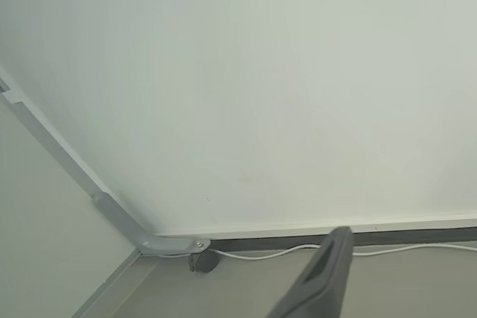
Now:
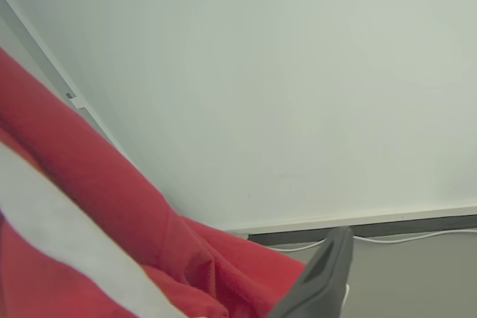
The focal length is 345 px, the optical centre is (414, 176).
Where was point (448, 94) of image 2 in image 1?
[422, 96]
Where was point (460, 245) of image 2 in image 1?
[437, 264]
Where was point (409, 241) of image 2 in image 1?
[382, 254]
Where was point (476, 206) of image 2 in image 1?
[457, 219]
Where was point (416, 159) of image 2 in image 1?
[389, 167]
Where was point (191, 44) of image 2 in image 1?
[125, 33]
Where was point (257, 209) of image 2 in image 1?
[219, 214]
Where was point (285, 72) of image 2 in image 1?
[233, 66]
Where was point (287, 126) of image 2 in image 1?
[241, 128]
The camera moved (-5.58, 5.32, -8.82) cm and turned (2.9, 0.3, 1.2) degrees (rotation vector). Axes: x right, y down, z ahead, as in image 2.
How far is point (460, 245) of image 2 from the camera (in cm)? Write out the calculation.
Same point in image 1: (437, 264)
Lens distortion: small
With the camera's turn undone = (437, 264) rotated by (-2.9, -0.3, -1.2) degrees = (438, 282)
Parallax in y = 282 - 245 = 37 px
Pixels from centre = 282 - 176 = 106 px
Depth = (focal length * move down - pixels from centre * move ahead) / parallax = (345 * 5.32 - 106 * (-8.82)) / 37 = (1835.4 - (-934.92)) / 37 = 2770.32 / 37 = 74.9 cm
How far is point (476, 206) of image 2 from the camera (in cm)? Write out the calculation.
Same point in image 1: (457, 219)
Lens distortion: small
With the camera's turn undone = (457, 219) rotated by (-2.9, -0.3, -1.2) degrees = (457, 236)
Parallax in y = 236 - 206 = 30 px
Pixels from centre = 236 - 176 = 60 px
Depth = (focal length * move down - pixels from centre * move ahead) / parallax = (345 * 5.32 - 60 * (-8.82)) / 30 = (1835.4 - (-529.2)) / 30 = 2364.6 / 30 = 78.8 cm
